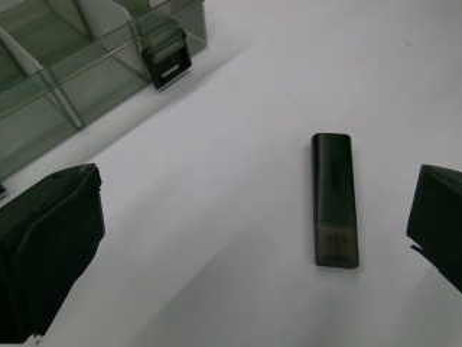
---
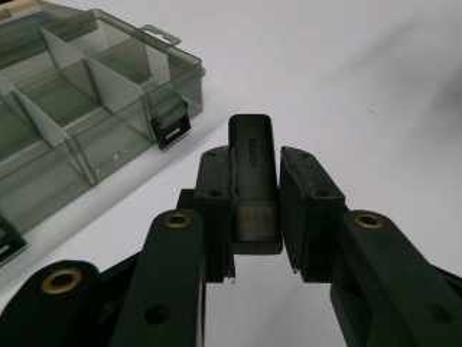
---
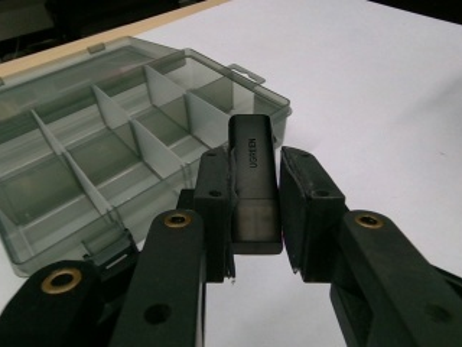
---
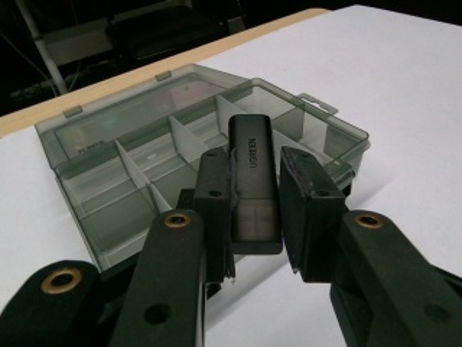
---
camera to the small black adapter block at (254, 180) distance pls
10.6 cm.

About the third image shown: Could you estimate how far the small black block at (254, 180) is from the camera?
10.3 cm.

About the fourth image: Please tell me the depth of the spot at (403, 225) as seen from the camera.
21.5 cm.

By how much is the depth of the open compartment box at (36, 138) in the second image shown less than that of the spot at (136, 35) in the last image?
98.4 cm.

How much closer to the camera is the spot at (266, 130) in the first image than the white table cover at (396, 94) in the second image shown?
8.9 cm.

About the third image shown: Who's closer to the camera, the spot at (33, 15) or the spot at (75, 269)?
The spot at (75, 269).

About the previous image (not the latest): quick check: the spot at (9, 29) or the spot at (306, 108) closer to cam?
The spot at (306, 108).

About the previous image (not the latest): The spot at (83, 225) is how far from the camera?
20.7 cm.

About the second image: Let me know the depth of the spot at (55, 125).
16.4 cm.

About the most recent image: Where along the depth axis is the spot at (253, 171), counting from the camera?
10.9 cm.

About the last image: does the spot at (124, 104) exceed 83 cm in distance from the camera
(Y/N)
N.

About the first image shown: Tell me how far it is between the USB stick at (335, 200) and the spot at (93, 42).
13.0 cm.

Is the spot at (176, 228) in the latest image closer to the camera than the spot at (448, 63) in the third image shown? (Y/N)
Y.

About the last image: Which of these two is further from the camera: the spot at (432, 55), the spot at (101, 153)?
The spot at (432, 55).

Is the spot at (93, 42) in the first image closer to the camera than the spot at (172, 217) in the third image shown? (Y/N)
N.

